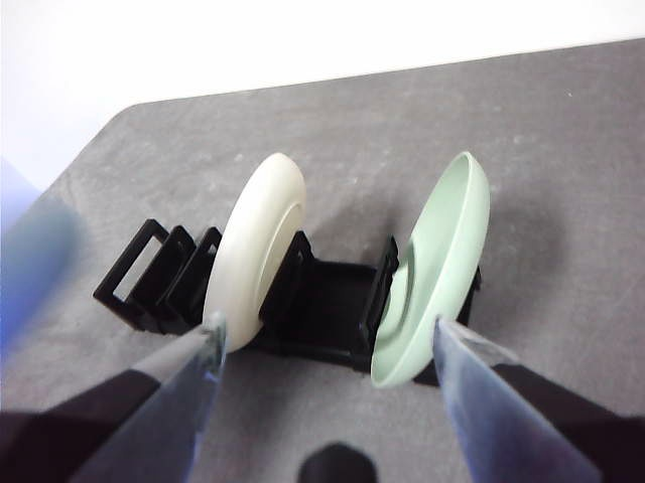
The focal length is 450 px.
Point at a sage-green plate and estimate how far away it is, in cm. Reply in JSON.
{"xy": [458, 233], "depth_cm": 27.4}
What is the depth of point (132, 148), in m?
0.875
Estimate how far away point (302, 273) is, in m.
0.501
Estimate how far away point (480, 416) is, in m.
0.101
